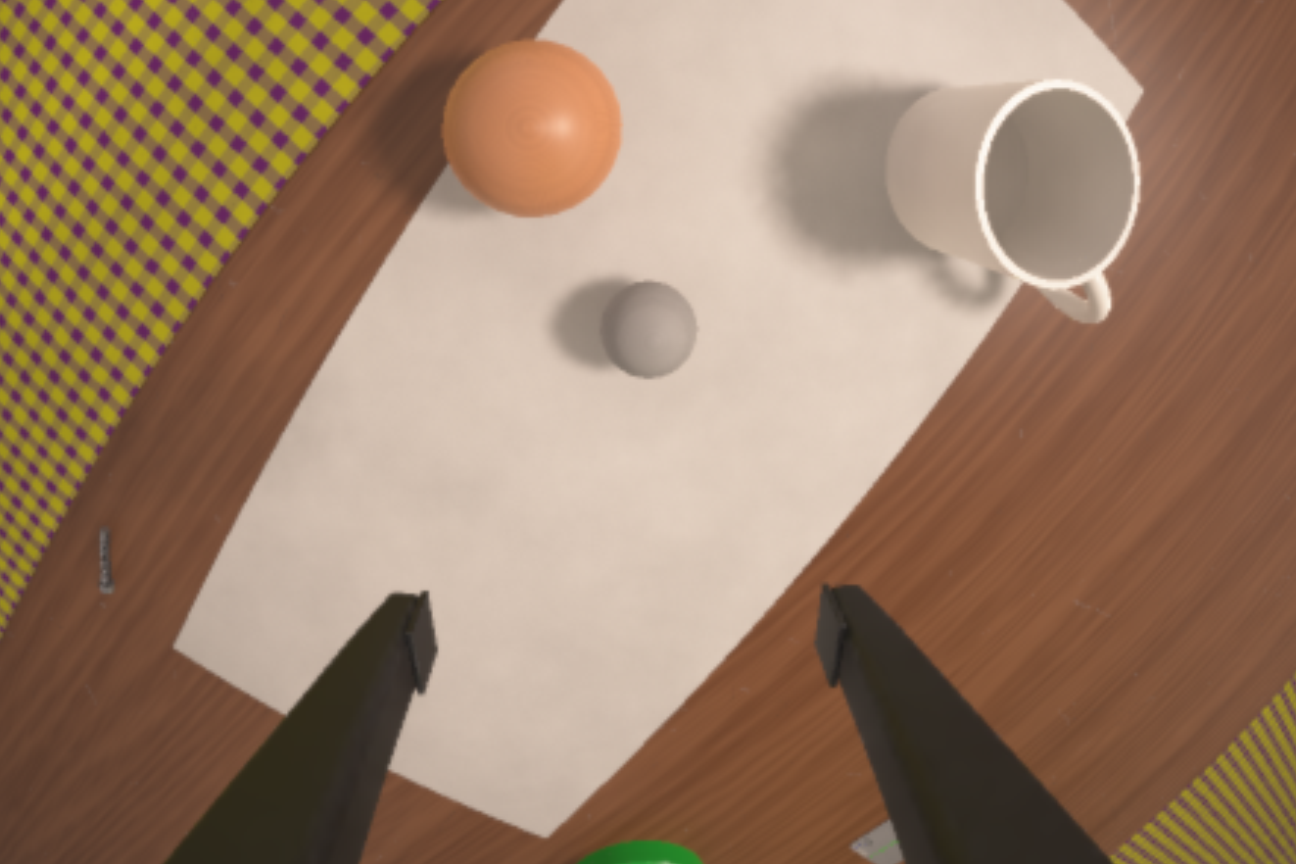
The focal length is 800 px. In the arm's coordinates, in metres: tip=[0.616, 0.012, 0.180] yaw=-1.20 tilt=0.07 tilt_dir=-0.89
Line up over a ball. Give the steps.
Ball: at (648, 330)
Going straight down, the gripper lands at: (587, 342)
Gap right in the image ≈ 0.022 m
Gap up in the image ≈ 0.014 m
Image right, in the arm's axes = (cos(yaw), sin(yaw)) = (cos(-1.20), sin(-1.20)) = (0.362, -0.932)
Image up, in the arm's axes = (-sin(yaw), cos(yaw)) = (0.932, 0.362)
Move = gap right * image right + gap up * image up = 0.022 * (0.362, -0.932) + 0.014 * (0.932, 0.362) = (0.021, -0.015) m
Goal = tip + move = (0.616, 0.012) + (0.021, -0.015) = (0.637, -0.003) m
Length of the move = sqrt(0.021^2 + (-0.015)^2) = 0.026 m
Lined up before the move (within 0.02 m)? 0.026 >= 0.02, so no
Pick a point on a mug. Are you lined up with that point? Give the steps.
Mug: at (1032, 183)
Going straight down, the gripper lands at: (587, 342)
Gap right in the image ≈ 0.207 m
Gap up in the image ≈ 0.072 m
Image right, in the arm's axes = (cos(yaw), sin(yaw)) = (cos(-1.20), sin(-1.20)) = (0.362, -0.932)
Image up, in the arm's axes = (-sin(yaw), cos(yaw)) = (0.932, 0.362)
Move = gap right * image right + gap up * image up = 0.207 * (0.362, -0.932) + 0.072 * (0.932, 0.362) = (0.142, -0.167) m
Goal = tip + move = (0.616, 0.012) + (0.142, -0.167) = (0.758, -0.155) m
Length of the move = sqrt(0.142^2 + (-0.167)^2) = 0.219 m
Lined up (within 0.02 m)? 0.219 >= 0.02, so no
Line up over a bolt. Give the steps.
Bolt: at (107, 562)
Going straight down, the gripper lands at: (587, 342)
Gap right in the image ≈ -0.261 m
Gap up in the image ≈ -0.112 m
Image right, in the arm's axes = (cos(yaw), sin(yaw)) = (cos(-1.20), sin(-1.20)) = (0.362, -0.932)
Image up, in the arm's axes = (-sin(yaw), cos(yaw)) = (0.932, 0.362)
Move = gap right * image right + gap up * image up = -0.261 * (0.362, -0.932) + (-0.112) * (0.932, 0.362) = (-0.199, 0.203) m
Goal = tip + move = (0.616, 0.012) + (-0.199, 0.203) = (0.417, 0.215) m
Length of the move = sqrt((-0.199)^2 + 0.203^2) = 0.284 m
Lined up before the move (within 0.02 m)? 0.284 >= 0.02, so no
